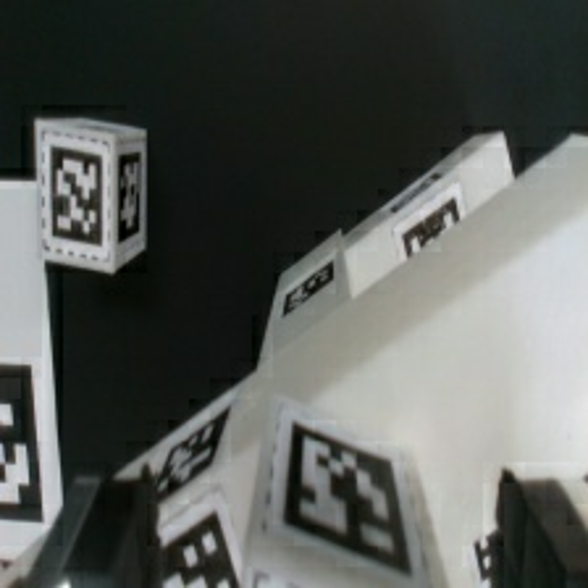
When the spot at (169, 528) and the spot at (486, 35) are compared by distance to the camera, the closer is the spot at (169, 528).
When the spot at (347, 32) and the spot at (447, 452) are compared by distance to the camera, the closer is the spot at (447, 452).
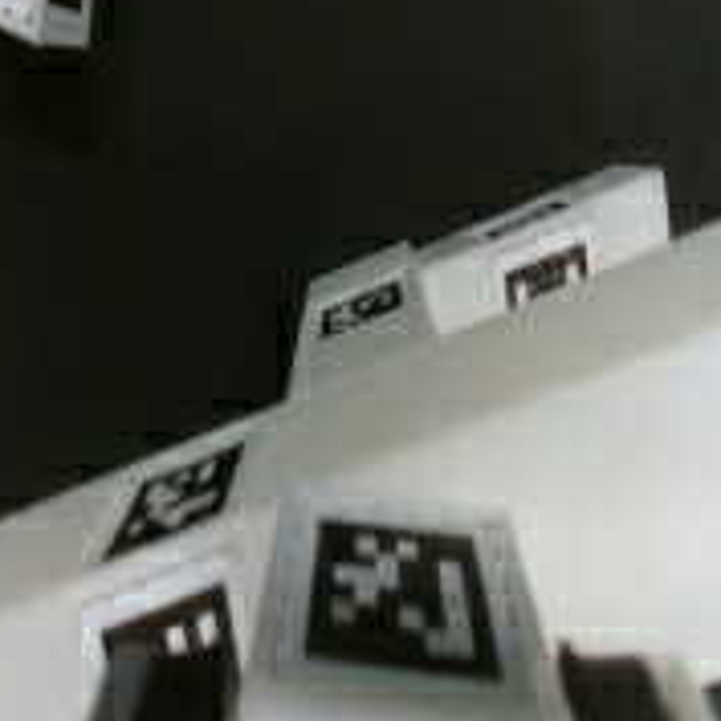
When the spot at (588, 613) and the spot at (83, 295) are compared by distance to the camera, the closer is the spot at (588, 613).
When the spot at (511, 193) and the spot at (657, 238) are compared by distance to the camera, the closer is the spot at (657, 238).
